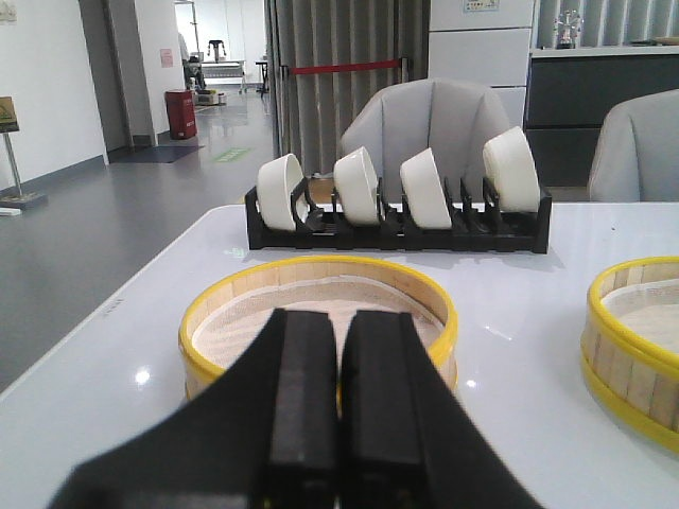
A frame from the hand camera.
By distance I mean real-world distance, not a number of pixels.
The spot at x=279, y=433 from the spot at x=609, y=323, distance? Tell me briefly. Roughly 37.7cm.
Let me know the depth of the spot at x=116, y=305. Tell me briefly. 59.1cm from the camera.
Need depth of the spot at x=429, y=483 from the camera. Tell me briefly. Depth: 6.7cm.
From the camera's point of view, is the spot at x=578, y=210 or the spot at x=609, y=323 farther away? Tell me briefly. The spot at x=578, y=210.
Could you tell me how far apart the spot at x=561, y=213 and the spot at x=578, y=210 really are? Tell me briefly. Best guess: 3.2cm.
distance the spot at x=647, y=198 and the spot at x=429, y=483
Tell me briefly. The distance is about 109.8cm.
